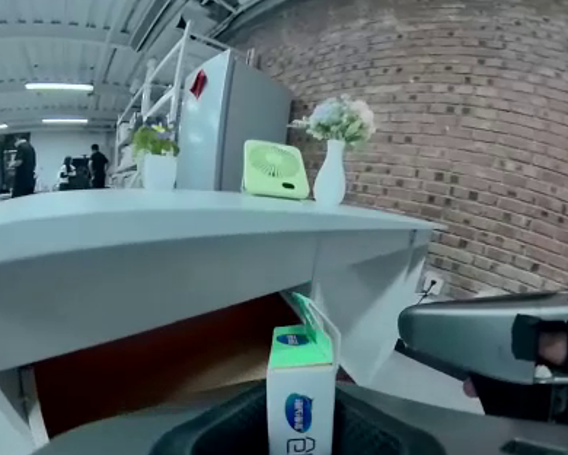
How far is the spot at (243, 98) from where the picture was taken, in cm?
Approx. 119 cm
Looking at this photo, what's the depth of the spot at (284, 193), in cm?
Approx. 45 cm
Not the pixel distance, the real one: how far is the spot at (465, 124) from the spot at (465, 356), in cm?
Approx. 123 cm
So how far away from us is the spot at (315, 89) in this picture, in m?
Approx. 1.41 m
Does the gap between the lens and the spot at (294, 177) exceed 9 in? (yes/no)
Yes
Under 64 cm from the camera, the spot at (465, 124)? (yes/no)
No
